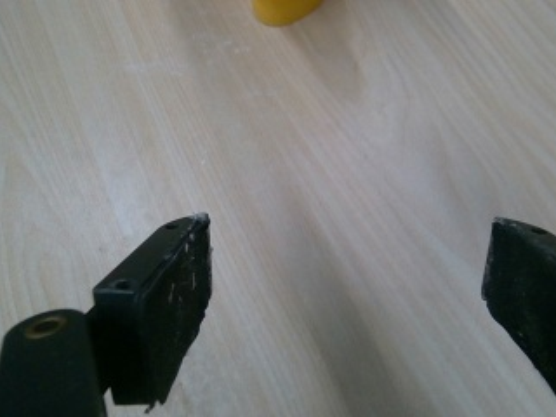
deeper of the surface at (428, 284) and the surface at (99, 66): The surface at (99, 66)
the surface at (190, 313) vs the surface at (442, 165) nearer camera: The surface at (190, 313)
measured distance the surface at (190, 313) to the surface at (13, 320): 13 centimetres
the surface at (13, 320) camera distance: 17 centimetres
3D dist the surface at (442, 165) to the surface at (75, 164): 18 centimetres
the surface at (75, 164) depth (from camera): 19 centimetres
